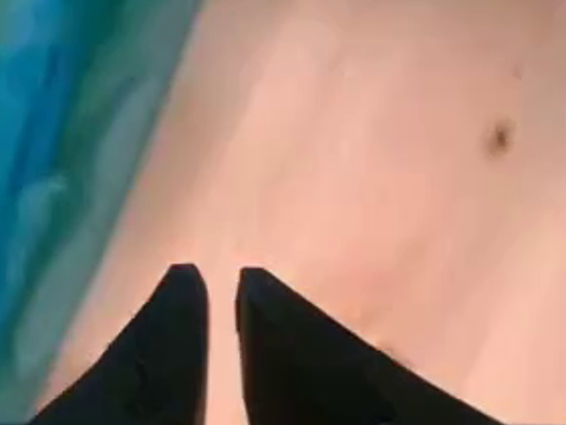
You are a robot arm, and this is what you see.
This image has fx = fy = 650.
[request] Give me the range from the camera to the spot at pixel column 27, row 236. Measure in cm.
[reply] Its depth is about 21.1 cm.
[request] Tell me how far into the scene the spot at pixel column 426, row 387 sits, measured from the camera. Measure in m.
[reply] It's about 0.071 m away.
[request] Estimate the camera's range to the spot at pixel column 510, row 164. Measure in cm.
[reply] Roughly 26.9 cm.
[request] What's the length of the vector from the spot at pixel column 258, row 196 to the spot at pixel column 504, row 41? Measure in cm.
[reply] approx 11.0 cm
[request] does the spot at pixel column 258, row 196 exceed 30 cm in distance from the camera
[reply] No.
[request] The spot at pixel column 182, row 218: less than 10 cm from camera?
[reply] No.
